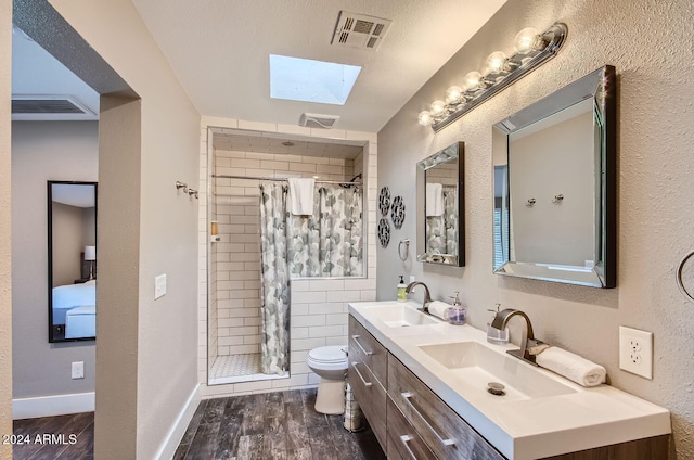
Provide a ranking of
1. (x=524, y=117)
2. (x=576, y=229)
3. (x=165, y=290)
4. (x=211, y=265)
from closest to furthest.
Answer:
(x=576, y=229), (x=524, y=117), (x=165, y=290), (x=211, y=265)

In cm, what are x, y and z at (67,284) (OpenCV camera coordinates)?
(-213, 42, 245)

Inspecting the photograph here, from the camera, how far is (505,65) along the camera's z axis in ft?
4.48

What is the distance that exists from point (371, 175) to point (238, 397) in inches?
91.0

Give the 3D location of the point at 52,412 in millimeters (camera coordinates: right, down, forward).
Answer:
(-2187, 1357, 2377)

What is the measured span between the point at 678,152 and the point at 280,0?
154 cm

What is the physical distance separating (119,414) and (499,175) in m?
2.09

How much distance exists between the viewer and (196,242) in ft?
8.70

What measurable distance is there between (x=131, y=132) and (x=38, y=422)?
233 centimetres

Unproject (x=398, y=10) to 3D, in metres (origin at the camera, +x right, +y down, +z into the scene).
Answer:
(0.23, -1.00, 1.46)

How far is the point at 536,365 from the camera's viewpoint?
3.74 feet

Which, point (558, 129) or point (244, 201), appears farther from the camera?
point (244, 201)

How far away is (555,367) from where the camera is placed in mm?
1064

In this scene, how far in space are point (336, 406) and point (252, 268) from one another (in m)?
1.80

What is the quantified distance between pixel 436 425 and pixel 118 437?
147 centimetres

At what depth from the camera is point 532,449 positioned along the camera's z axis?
2.43 ft

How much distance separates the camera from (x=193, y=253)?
8.39ft

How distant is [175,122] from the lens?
6.77 ft

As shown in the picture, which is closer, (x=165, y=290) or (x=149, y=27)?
(x=149, y=27)

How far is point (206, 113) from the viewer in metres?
2.67

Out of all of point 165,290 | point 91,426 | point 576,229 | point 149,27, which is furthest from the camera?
point 91,426

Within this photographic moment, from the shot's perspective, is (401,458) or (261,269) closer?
(401,458)

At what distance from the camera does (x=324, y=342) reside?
2945 millimetres
